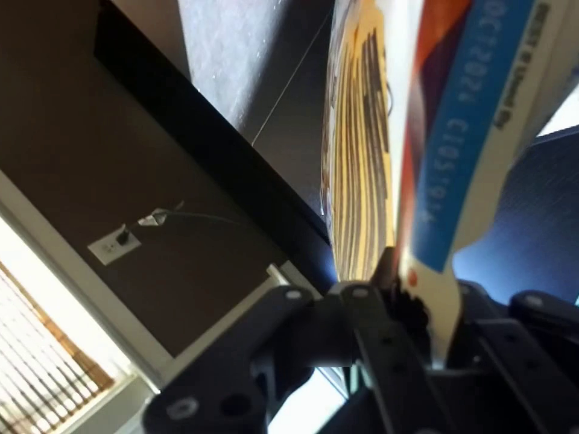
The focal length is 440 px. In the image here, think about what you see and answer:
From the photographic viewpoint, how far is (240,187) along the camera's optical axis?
53.33 inches

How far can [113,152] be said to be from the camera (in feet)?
4.46

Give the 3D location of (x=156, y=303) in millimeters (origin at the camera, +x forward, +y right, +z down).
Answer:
(1155, -336, 221)

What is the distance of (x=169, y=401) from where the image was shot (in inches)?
3.42

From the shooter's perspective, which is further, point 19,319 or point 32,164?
point 32,164

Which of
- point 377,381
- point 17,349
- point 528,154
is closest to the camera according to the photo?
point 377,381

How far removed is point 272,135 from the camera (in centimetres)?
81.0

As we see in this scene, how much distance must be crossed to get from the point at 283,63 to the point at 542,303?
0.67 metres

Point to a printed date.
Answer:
[453, 136]

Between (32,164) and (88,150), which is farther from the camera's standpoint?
(88,150)

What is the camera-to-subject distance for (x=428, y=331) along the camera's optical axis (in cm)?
9.8

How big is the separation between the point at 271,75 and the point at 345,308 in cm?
68.5

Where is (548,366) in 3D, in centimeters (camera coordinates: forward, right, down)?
(8.4, 5.1, 3.0)

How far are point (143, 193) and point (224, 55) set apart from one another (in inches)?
25.56

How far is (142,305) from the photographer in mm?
1136

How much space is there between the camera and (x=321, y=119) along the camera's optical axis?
72.5 cm

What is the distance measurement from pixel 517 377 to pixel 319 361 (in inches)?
2.08

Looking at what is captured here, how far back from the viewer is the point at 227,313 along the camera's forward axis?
1220mm
